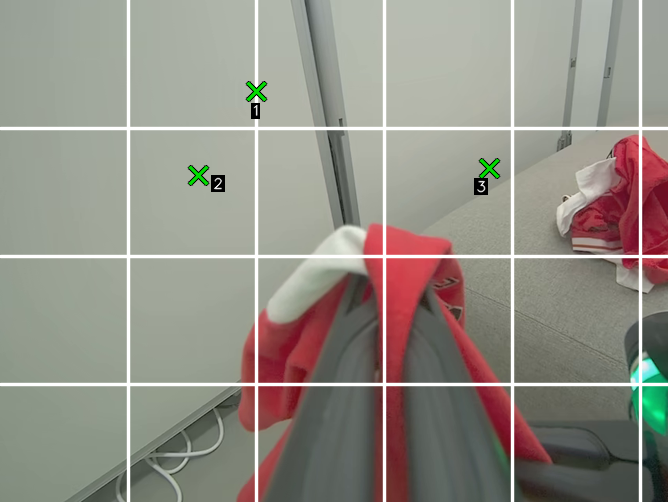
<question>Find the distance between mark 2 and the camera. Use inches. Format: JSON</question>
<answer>{"result_in": 24.5}</answer>
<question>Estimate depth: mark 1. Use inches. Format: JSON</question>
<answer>{"result_in": 24.8}</answer>
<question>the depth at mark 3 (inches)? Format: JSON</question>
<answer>{"result_in": 44.3}</answer>
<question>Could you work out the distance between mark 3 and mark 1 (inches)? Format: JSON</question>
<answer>{"result_in": 30.9}</answer>
